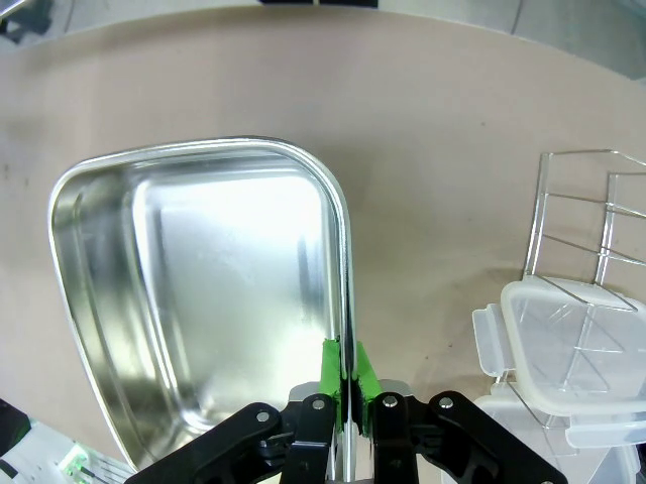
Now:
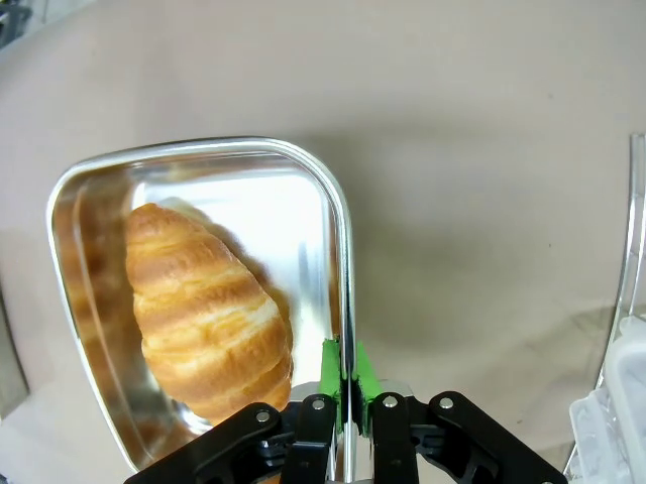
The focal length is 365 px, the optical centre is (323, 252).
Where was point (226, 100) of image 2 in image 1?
[277, 103]
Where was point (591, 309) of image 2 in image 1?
[503, 267]
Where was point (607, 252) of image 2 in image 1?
[515, 229]
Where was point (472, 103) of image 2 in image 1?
[429, 124]
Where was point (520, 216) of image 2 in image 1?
[452, 197]
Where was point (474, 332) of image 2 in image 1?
[418, 269]
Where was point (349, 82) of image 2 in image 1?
[355, 103]
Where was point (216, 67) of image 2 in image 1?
[272, 80]
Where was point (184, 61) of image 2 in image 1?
[250, 72]
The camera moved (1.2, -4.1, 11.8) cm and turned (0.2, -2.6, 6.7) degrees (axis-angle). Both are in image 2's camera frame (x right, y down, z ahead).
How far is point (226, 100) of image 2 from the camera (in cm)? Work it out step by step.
In image 1: (277, 103)
Lens distortion: too large to triangulate
Estimated depth ≈ 18.9 cm
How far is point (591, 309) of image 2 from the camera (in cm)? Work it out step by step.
In image 1: (503, 267)
Lens distortion: too large to triangulate
Estimated depth ≈ 18.3 cm
